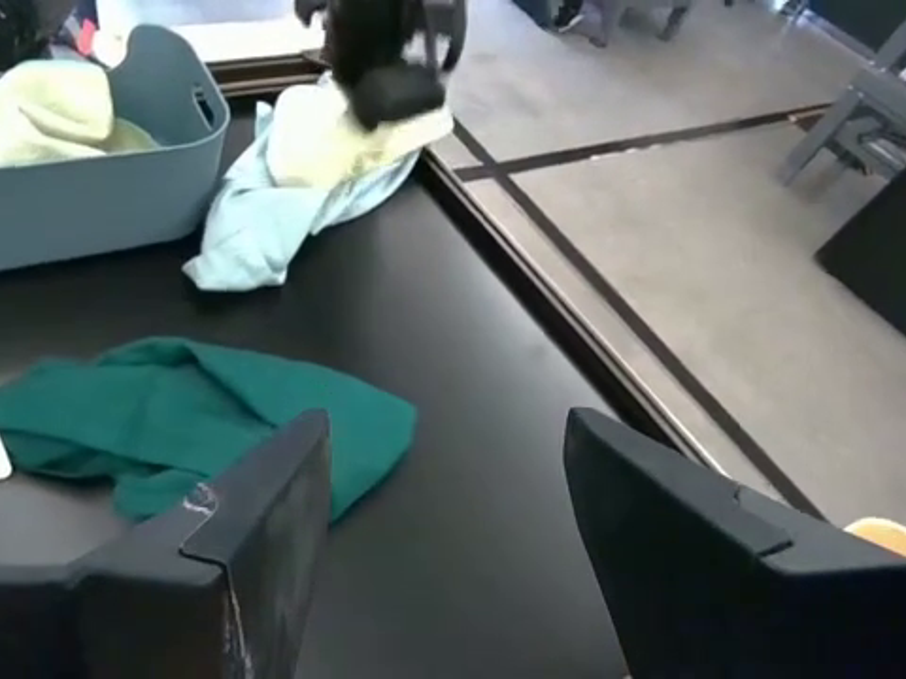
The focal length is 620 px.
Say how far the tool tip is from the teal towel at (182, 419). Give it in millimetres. The gap is 337 mm.
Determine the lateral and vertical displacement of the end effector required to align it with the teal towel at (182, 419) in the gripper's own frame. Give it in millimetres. Move the gripper 158 mm left and 136 mm down.
